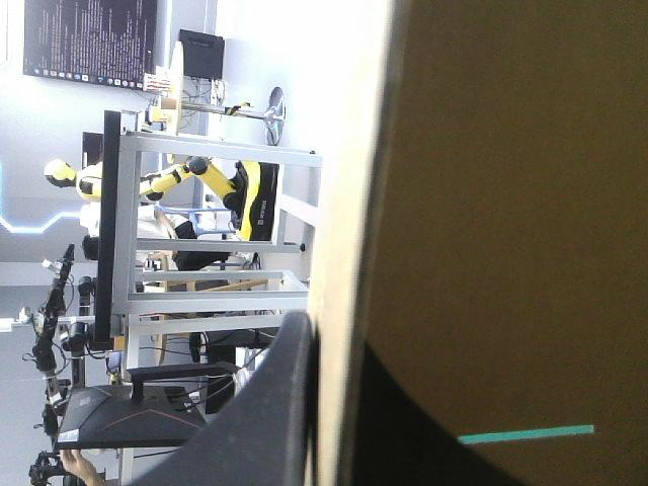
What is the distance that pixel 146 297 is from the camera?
1.849 m

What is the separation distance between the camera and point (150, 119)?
11.686 feet

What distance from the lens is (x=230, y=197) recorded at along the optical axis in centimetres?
369.2

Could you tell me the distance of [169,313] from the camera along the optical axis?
2074mm

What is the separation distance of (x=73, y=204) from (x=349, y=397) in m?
5.639

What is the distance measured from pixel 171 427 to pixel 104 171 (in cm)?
80.2

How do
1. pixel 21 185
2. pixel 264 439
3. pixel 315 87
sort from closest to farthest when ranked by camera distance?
pixel 264 439 → pixel 315 87 → pixel 21 185

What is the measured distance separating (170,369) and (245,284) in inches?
66.54

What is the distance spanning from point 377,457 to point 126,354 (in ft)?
6.753

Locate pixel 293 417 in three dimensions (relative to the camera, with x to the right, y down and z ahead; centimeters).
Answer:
(-0.4, 3.0, 7.4)

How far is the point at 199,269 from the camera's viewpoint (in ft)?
11.549

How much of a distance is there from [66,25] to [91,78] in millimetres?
562

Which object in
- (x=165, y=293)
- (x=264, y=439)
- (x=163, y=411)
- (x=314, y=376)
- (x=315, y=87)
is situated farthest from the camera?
(x=315, y=87)

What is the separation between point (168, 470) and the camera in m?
0.060

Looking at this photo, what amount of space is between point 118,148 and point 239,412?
66.51 inches

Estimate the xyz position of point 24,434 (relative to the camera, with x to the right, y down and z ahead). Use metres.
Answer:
(-1.939, 1.428, 3.325)

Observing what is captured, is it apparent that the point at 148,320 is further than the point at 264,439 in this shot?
Yes

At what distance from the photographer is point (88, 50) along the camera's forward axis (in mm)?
5286

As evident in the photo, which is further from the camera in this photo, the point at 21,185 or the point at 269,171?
the point at 21,185

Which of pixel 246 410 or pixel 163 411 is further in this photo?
pixel 163 411

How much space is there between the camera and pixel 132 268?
1745 millimetres

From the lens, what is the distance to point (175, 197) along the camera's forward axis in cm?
484.1

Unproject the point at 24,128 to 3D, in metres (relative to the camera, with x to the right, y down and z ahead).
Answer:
(-2.885, -0.884, 4.952)
